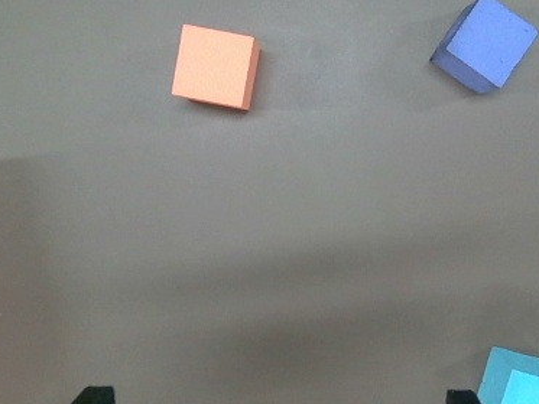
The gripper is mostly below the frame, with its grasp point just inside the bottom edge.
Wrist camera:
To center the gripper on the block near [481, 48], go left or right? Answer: Right.
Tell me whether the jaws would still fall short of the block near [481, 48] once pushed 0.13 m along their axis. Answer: Yep.
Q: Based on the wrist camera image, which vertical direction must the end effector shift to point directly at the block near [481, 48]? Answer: Up.
